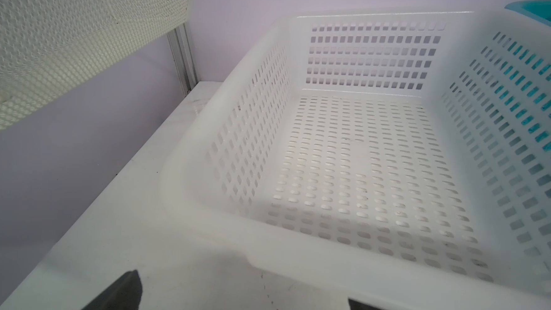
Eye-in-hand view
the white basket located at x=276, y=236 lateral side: right
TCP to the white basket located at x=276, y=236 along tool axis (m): 0.009
